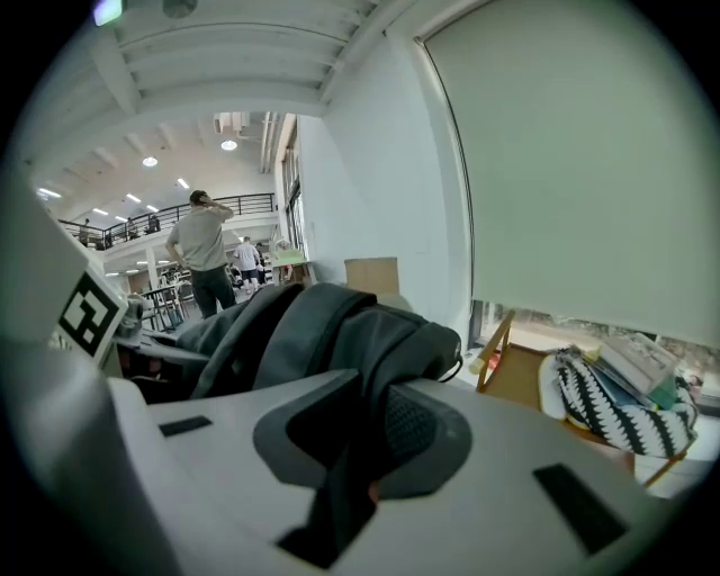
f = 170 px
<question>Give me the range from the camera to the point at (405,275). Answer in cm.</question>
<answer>97.8cm</answer>
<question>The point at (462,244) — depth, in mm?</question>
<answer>740mm</answer>
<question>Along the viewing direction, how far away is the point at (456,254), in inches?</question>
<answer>28.2in</answer>
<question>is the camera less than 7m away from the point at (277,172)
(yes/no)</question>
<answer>Yes</answer>
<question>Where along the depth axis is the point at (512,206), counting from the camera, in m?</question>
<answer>0.554m</answer>
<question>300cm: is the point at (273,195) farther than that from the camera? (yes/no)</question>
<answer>Yes</answer>
